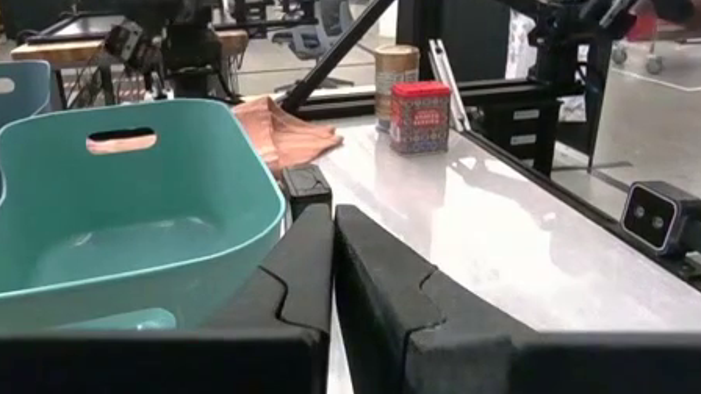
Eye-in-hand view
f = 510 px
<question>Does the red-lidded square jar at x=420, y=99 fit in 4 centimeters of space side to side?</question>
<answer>No.</answer>
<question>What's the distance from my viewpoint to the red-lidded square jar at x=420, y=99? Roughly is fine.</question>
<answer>The depth is 0.61 meters.</answer>
